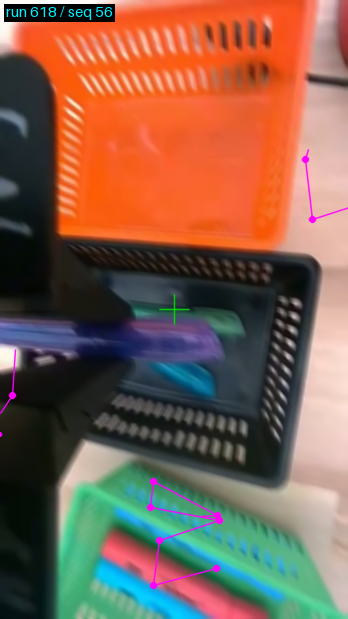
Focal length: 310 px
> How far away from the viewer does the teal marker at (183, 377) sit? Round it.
20 cm.
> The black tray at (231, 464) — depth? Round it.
16 cm.
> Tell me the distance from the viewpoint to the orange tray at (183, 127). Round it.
20 cm.
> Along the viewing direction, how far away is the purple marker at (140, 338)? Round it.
9 cm.
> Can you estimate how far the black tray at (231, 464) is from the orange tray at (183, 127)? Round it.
20 cm.
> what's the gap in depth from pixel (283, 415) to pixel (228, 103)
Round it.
4 cm.
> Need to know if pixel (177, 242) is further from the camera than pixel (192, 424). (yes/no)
No.
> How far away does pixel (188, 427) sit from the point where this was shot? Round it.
19 cm.
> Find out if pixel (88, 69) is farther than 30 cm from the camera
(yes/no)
No.
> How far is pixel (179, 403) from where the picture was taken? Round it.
21 cm.
